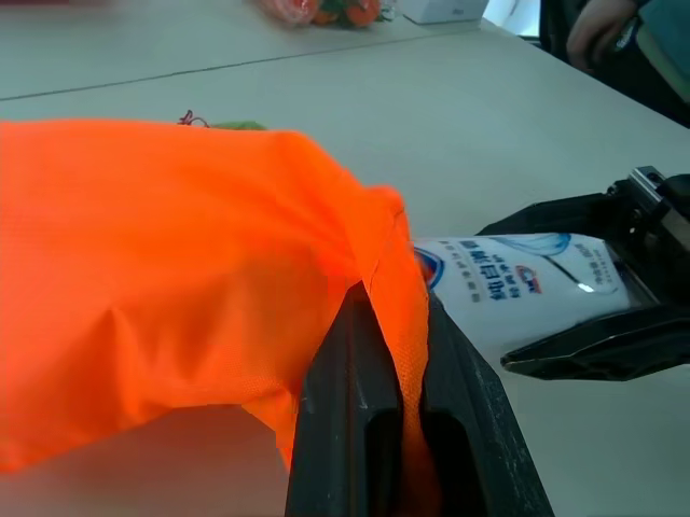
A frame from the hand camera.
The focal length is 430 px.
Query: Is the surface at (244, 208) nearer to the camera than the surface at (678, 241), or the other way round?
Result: That's the surface at (244, 208).
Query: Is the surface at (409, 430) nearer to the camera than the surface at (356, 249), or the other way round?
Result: That's the surface at (409, 430).
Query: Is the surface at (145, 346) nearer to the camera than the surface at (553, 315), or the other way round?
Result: That's the surface at (145, 346).
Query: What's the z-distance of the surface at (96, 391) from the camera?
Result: Around 0.101 meters.
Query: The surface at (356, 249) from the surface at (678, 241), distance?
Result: roughly 0.130 meters
